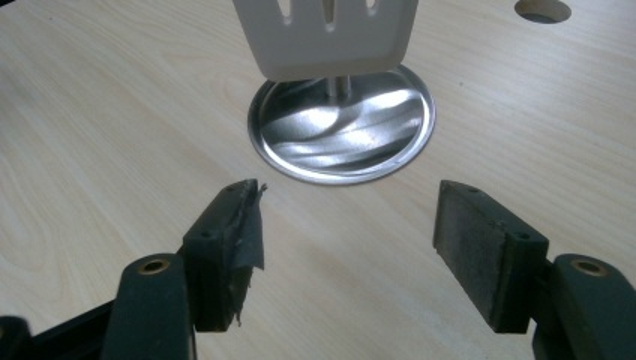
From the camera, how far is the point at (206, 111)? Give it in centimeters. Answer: 27.9 cm
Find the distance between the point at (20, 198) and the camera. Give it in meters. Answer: 0.246 m
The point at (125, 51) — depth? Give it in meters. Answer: 0.342 m
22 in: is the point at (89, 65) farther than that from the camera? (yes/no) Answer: no
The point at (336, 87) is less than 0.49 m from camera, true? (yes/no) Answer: yes
